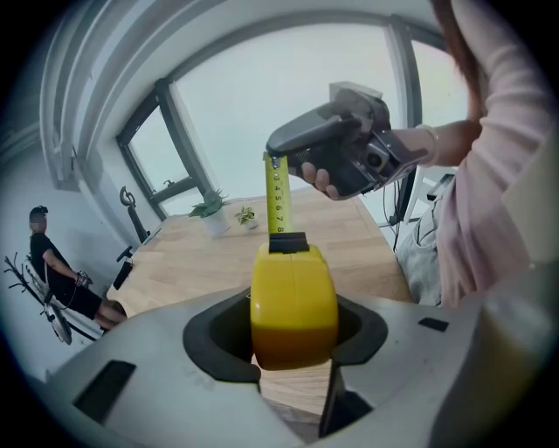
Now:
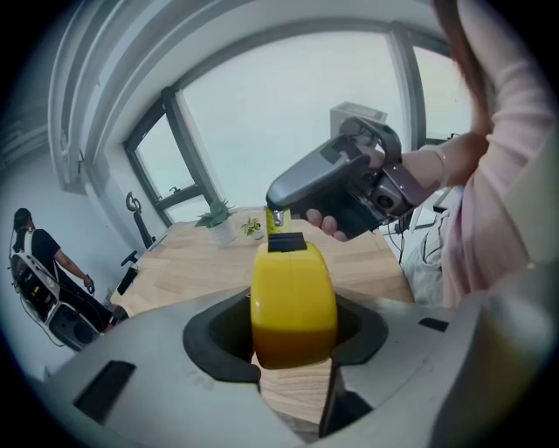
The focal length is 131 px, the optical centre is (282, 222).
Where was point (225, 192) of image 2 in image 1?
[219, 183]
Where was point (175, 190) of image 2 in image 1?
[169, 183]
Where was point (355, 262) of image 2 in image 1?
[349, 249]
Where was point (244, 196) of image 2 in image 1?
[239, 188]
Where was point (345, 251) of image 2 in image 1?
[339, 238]
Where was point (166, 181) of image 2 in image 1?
[159, 174]
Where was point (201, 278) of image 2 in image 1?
[195, 268]
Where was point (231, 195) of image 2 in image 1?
[225, 185]
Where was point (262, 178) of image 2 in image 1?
[257, 169]
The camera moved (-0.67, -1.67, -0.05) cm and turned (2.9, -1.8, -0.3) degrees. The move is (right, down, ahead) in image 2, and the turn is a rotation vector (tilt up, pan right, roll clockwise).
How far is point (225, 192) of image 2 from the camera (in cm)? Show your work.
Match in image 1: (219, 183)
Lens distortion: small
With the camera's turn undone = (219, 183) rotated by (-2.9, 1.8, 0.3) degrees = (225, 190)
Shift in y = 190 - 192 = -2 px, too small to triangulate
Depth ≈ 114.2 cm
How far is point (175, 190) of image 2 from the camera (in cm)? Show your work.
Match in image 1: (169, 183)
Lens distortion: too large to triangulate
Depth ≈ 117.2 cm
